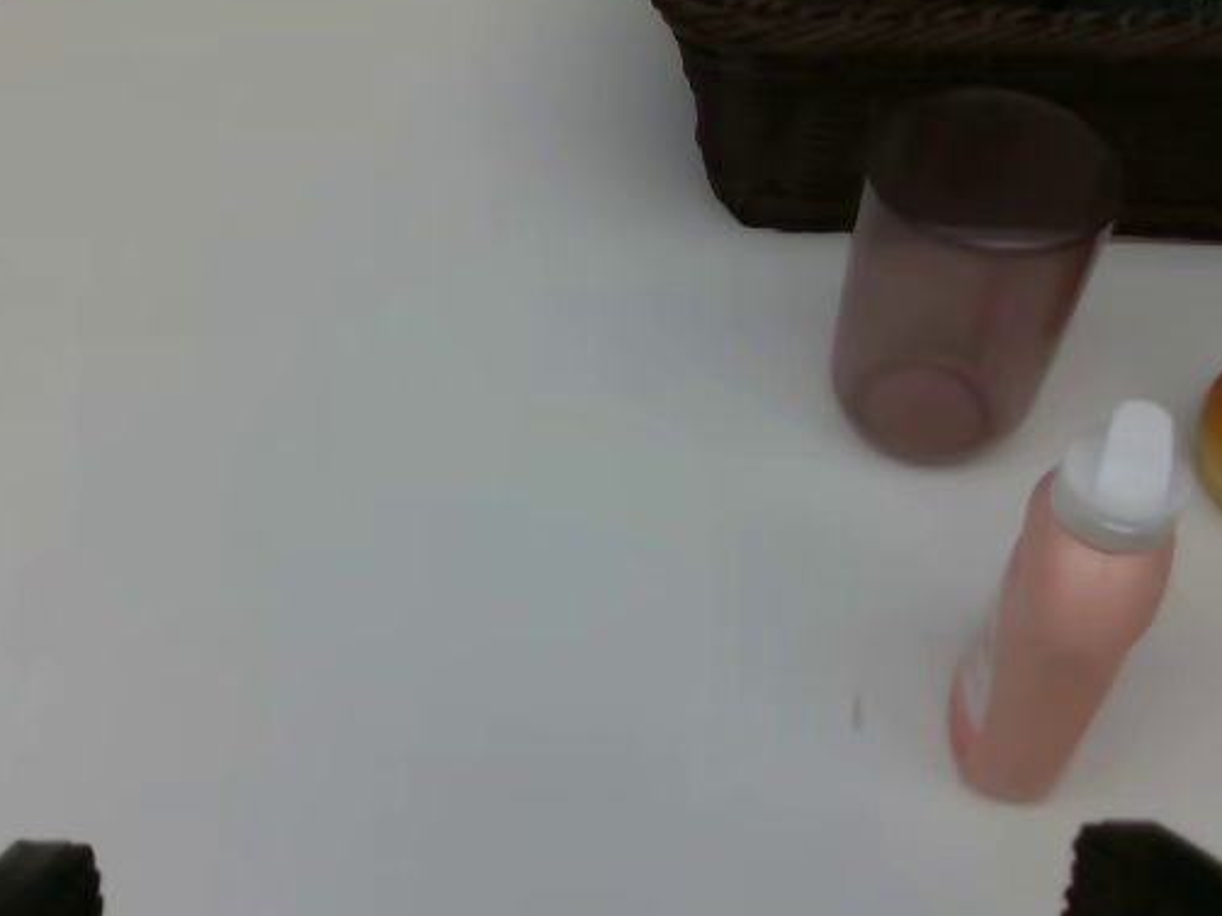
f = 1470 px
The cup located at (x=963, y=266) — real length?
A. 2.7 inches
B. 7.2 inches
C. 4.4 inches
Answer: C
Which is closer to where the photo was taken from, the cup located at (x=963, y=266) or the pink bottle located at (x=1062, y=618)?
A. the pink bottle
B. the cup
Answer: A
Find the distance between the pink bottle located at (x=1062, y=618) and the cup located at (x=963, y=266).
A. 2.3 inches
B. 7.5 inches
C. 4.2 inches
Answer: C
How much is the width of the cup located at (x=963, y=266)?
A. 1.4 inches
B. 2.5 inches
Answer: B
